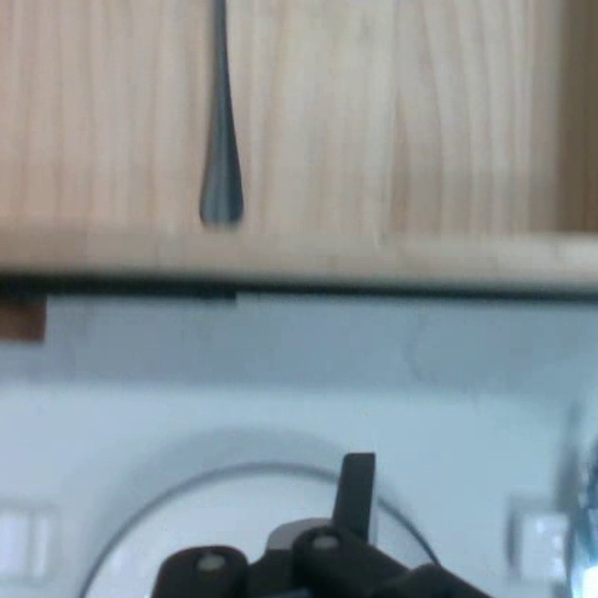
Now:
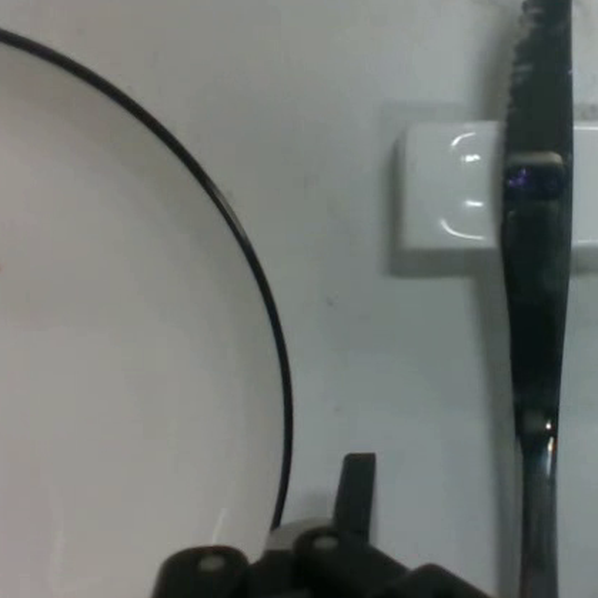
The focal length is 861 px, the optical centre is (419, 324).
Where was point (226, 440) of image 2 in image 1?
out of view
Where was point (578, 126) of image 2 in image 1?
out of view
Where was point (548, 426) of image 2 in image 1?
out of view
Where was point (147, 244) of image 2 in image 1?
hidden
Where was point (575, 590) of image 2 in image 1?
out of view
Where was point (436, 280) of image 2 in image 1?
[533, 590]
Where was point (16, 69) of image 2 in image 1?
[331, 481]
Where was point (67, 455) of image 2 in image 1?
out of view
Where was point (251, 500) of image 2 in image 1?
out of view
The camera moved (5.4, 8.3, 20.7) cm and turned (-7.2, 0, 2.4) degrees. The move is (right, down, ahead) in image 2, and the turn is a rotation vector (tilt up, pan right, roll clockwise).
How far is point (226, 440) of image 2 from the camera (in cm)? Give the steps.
In image 1: out of view, so can't triangulate
Depth by eye ≈ 21.4 cm
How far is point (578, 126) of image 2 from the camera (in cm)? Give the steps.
In image 1: out of view, so can't triangulate
Depth by eye ≈ 20.2 cm
